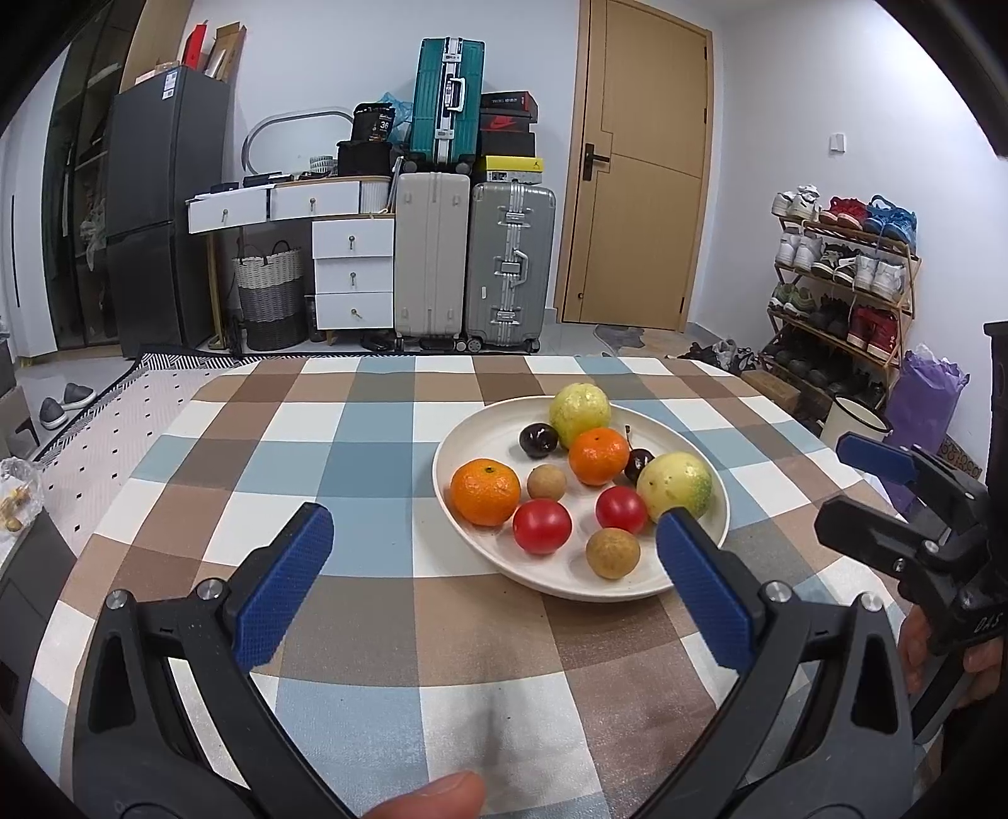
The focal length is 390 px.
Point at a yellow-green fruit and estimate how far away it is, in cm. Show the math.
Pixel: (579, 407)
Edge pixels: (552, 426), (605, 396)
Size in pixels = √((605 − 552)² + (426 − 396)²) = 61 px
Physical size ≈ 5.4 cm
Distance from the camera = focal length × physical size / size in pixels = 390 × 5.4 / 61 = 34.5 cm
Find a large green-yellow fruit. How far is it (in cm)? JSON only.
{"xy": [677, 479], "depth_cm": 23.9}
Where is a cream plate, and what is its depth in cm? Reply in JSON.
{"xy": [488, 433], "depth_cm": 34.6}
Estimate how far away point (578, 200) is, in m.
2.143
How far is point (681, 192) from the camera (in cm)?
215.8
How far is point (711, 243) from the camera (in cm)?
232.5
